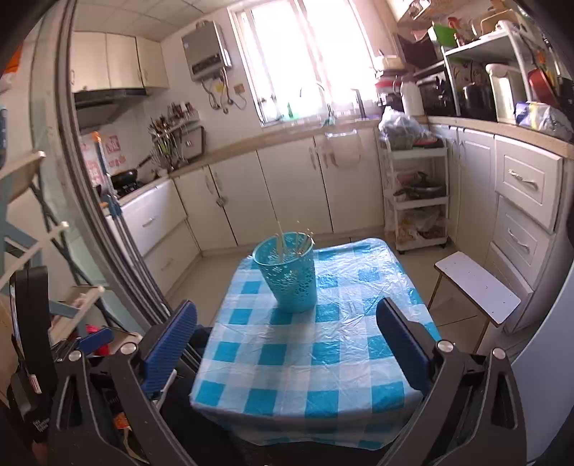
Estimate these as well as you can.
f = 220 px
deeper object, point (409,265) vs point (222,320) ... point (409,265)
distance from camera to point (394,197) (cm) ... 107.7
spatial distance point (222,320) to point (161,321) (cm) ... 22.0
